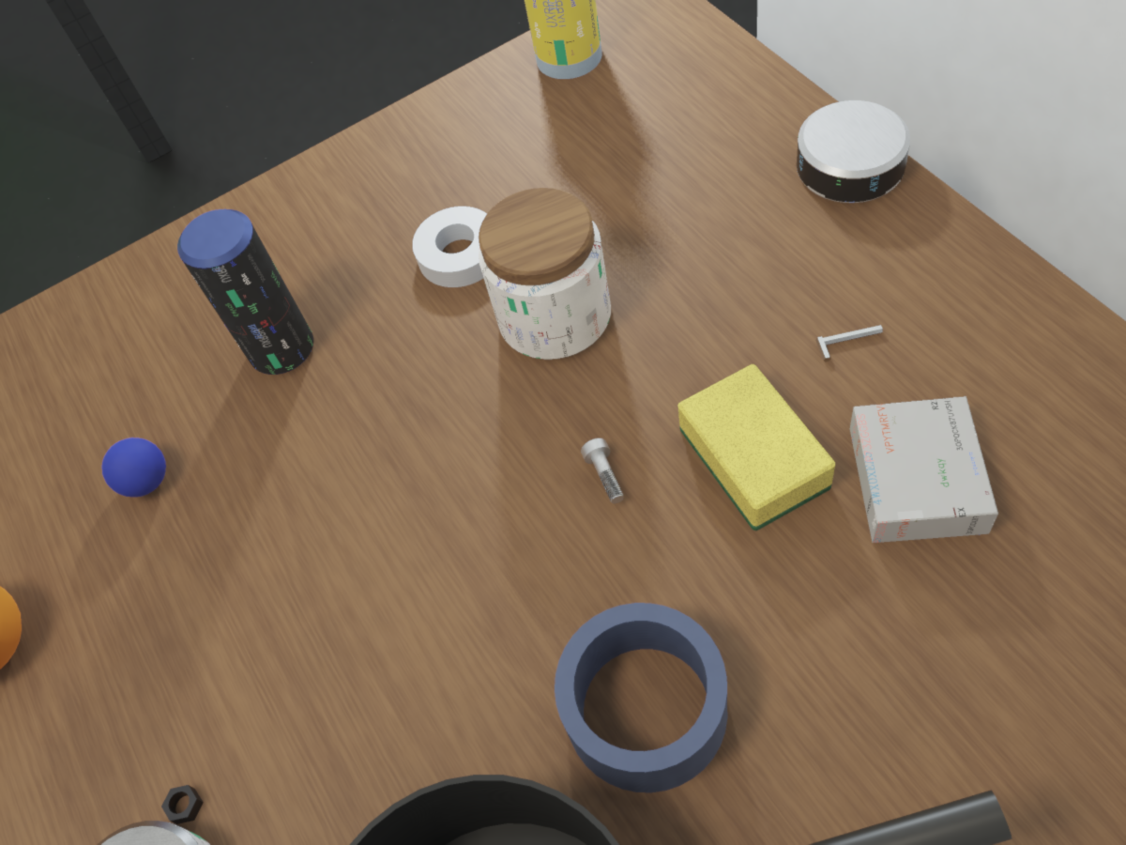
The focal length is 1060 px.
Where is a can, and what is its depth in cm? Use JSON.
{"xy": [852, 151], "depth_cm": 81.3}
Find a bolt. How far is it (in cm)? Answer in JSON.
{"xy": [599, 458], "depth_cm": 72.2}
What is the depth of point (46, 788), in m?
0.67
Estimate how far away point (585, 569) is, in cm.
69.5
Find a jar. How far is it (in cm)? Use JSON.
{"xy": [544, 272], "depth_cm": 70.7}
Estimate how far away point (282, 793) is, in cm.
64.3
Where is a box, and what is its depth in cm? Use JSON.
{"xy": [921, 470], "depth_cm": 66.8}
